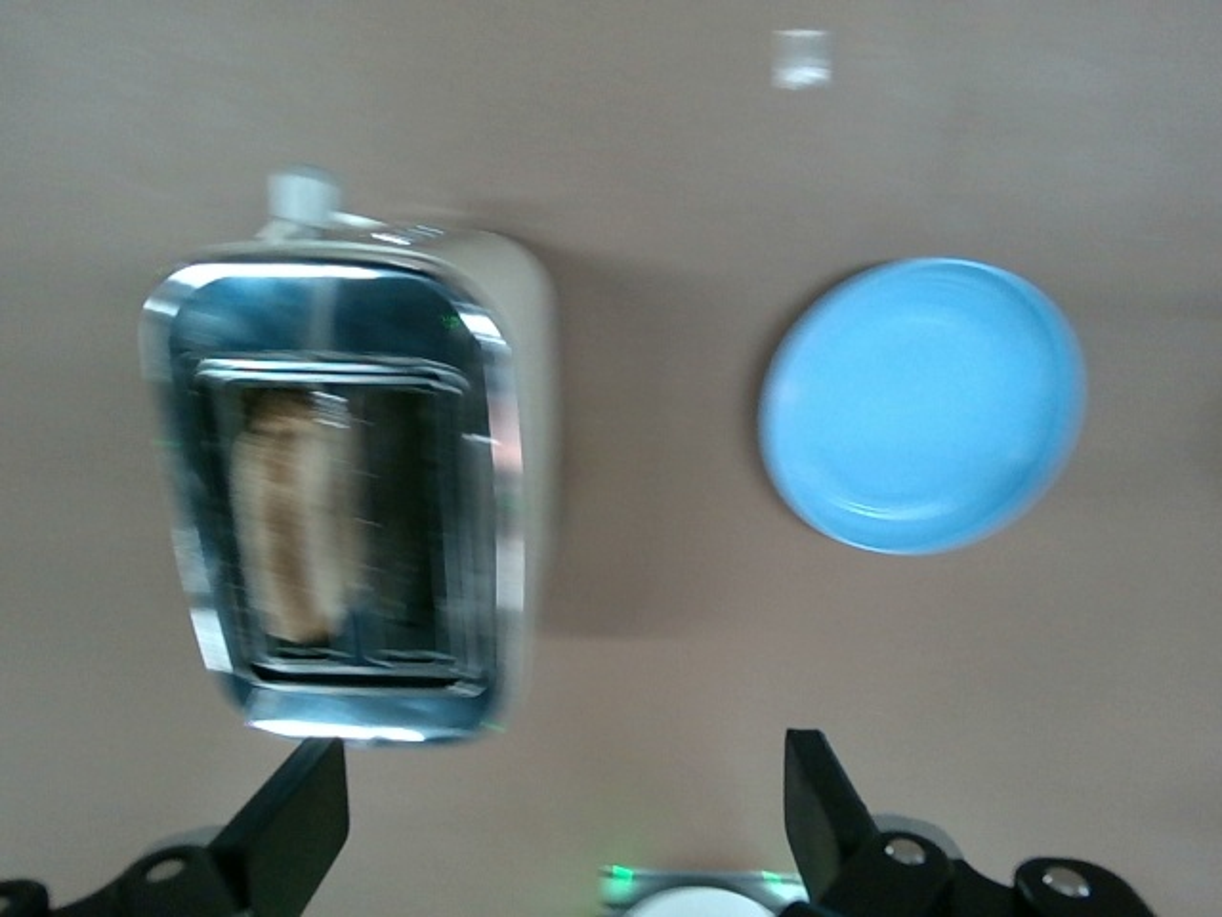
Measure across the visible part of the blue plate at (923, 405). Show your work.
Real size ≈ 19.9 cm
Opposite edges: (922, 260), (922, 553)
Size in the image = 553 - 260 = 293 px
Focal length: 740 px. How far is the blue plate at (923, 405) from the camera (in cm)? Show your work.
Depth = focal length · real size / size in the image = 740 · 19.9 / 293 = 50.3 cm
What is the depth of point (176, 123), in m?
0.44
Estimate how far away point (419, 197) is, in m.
0.45
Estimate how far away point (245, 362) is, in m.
0.30
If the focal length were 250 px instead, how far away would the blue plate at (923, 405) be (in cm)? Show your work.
Depth = focal length · real size / size in the image = 250 · 19.9 / 293 = 17.0 cm
